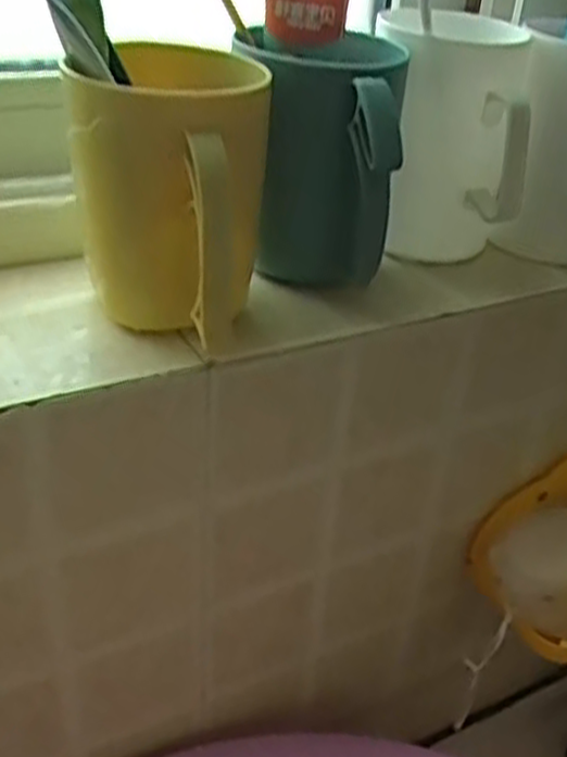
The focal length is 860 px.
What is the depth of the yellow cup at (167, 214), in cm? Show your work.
Edges: (165, 44), (165, 331)
True size ≈ 13.2 cm
Size in pixels = 331 - 44 = 287 px
Distance from the camera = focal length × true size / size in pixels = 860 × 13.2 / 287 = 39.6 cm
